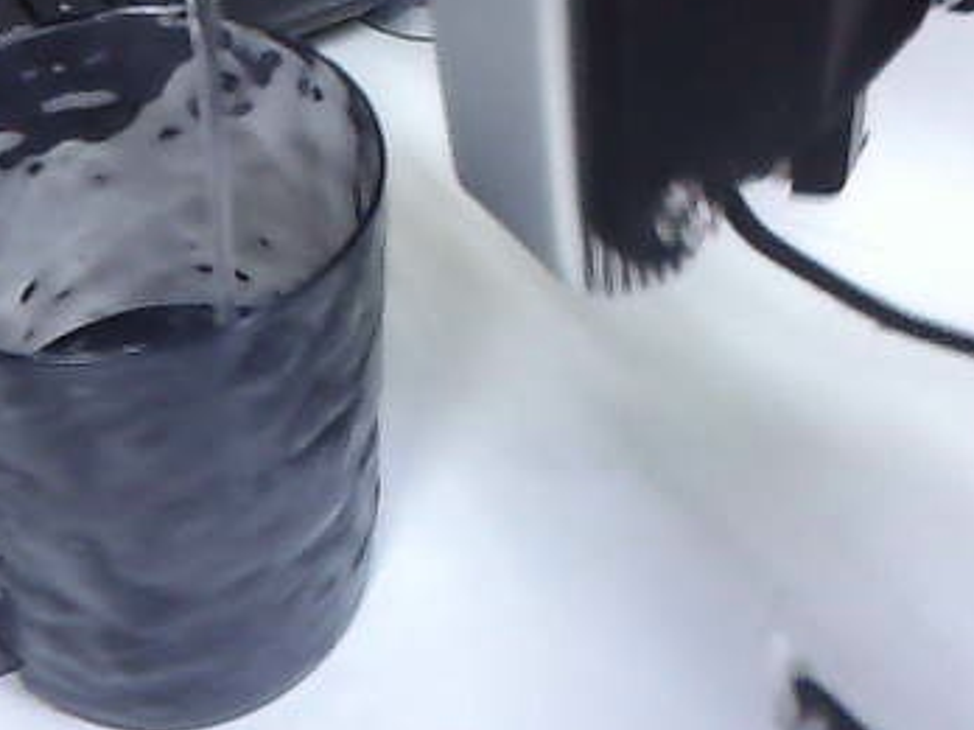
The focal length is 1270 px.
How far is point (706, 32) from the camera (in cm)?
12.4
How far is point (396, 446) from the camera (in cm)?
26.0
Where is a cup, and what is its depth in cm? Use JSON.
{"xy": [152, 474], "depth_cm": 17.2}
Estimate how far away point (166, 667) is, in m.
0.204
